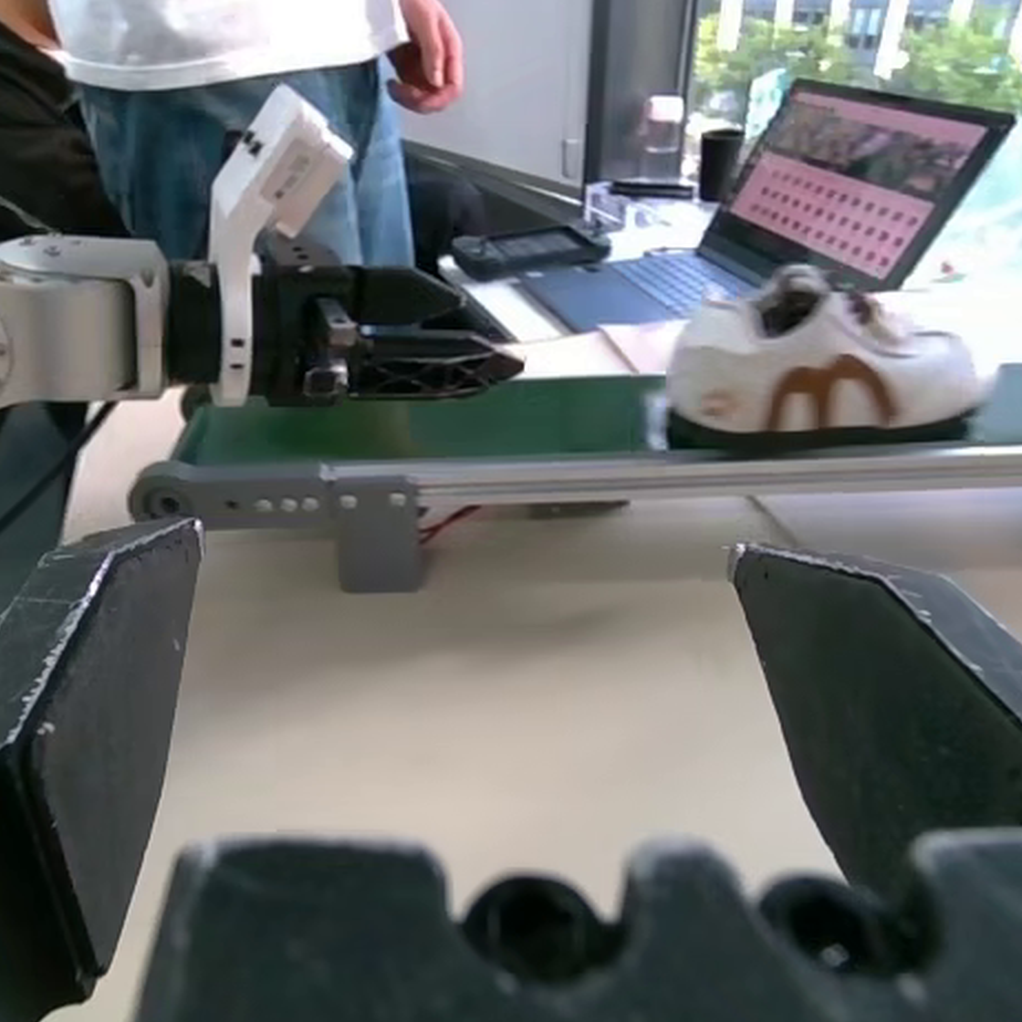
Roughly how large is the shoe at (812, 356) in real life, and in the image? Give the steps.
Real size ≈ 12.5 cm
Endpoints: (668, 368), (968, 345)
Size in the image = √((968 - 668)² + (368 - 345)²) = 301 px
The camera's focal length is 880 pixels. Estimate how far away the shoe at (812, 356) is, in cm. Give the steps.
Depth = focal length · real size / size in the image = 880 · 12.5 / 301 = 36.5 cm
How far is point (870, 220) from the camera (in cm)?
73.8
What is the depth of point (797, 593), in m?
0.091
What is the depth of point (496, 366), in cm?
37.4
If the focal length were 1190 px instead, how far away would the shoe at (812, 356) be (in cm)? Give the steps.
Depth = focal length · real size / size in the image = 1190 · 12.5 / 301 = 49.4 cm
